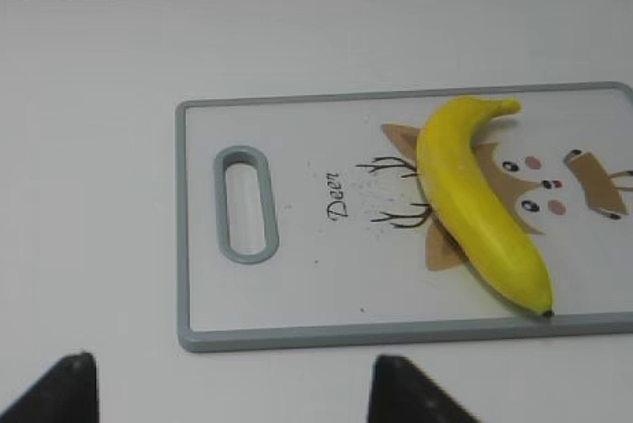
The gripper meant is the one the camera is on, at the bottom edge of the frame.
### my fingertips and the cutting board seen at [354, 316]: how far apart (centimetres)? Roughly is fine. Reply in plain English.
Right now, the cutting board seen at [354, 316] is 30 cm from the gripper tips.

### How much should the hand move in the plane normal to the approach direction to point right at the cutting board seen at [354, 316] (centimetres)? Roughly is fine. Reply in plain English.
To line the gripper up with the cutting board seen at [354, 316] in its own frame, it should move 8 cm right and 12 cm down.

